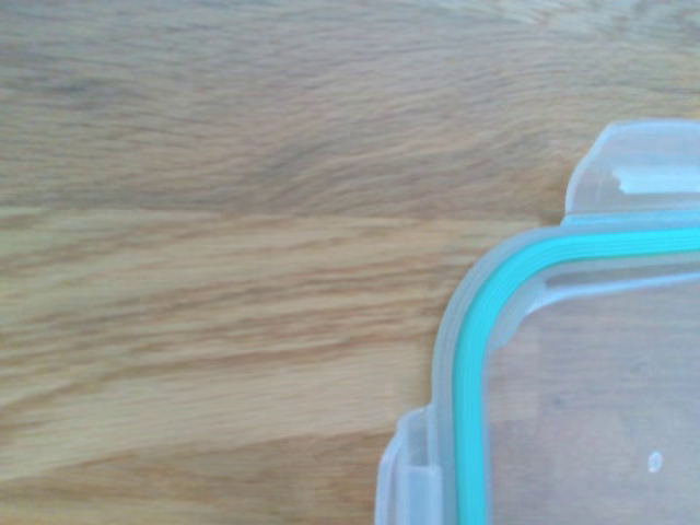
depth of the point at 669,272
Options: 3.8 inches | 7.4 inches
7.4 inches
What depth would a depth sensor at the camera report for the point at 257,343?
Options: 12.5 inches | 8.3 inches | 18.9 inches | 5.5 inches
5.5 inches
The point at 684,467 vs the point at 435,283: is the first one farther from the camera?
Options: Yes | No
Yes
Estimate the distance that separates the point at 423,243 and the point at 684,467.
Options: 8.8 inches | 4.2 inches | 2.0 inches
4.2 inches
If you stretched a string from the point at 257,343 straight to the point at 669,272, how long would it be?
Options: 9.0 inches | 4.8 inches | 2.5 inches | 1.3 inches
4.8 inches
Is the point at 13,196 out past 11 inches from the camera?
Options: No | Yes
No
